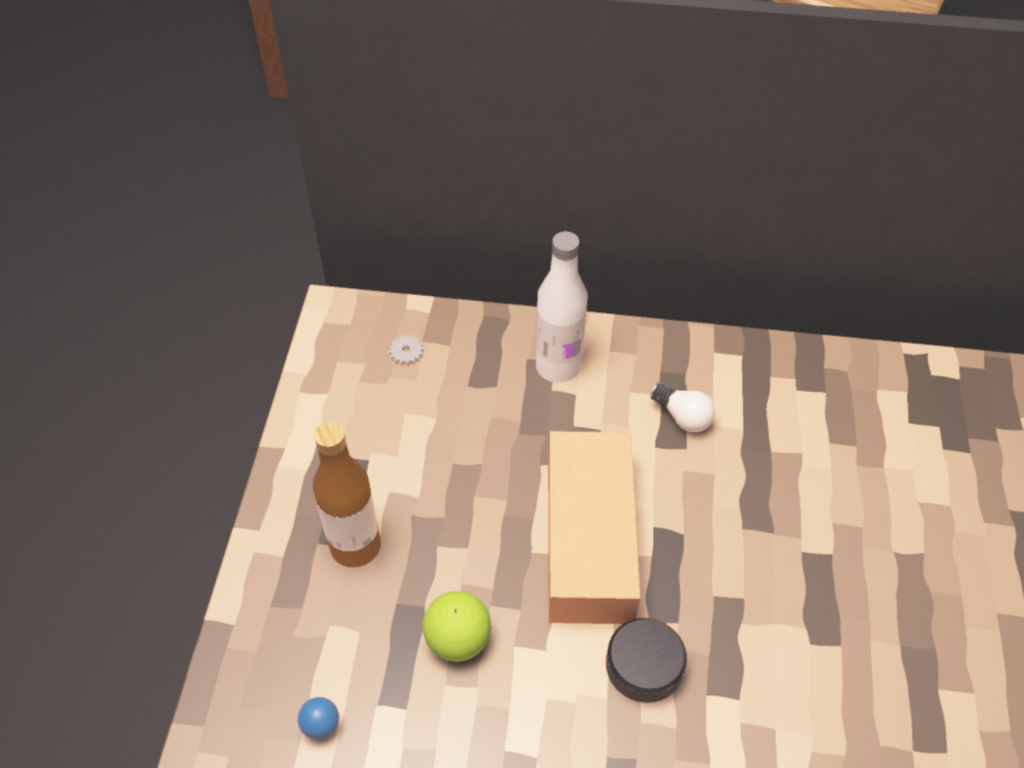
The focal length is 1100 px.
[request] Let me know the depth of the box @ (592, 529). I need it in cm.
[reply] The box @ (592, 529) has a depth from the camera of 121.7 centimetres.
[request] Let me know the depth of the gear @ (406, 345). I need it in cm.
[reply] The gear @ (406, 345) has a depth from the camera of 144.6 centimetres.
[request] Let me know the depth of the bottle @ (344, 500). I need it in cm.
[reply] The bottle @ (344, 500) has a depth from the camera of 114.8 centimetres.
[request] Let me know the depth of the can @ (645, 660). I need it in cm.
[reply] The can @ (645, 660) has a depth from the camera of 115.9 centimetres.
